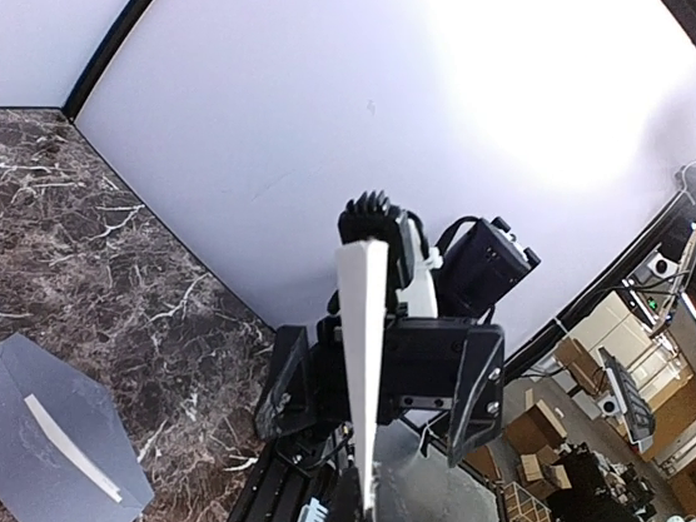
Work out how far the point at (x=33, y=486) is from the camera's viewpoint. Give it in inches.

10.4 inches

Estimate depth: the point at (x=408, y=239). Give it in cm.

23.1 centimeters

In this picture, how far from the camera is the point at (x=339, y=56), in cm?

67.2 centimeters

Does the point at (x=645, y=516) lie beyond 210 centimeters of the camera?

yes

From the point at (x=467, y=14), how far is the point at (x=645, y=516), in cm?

397.6 centimeters

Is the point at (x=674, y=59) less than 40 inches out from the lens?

yes

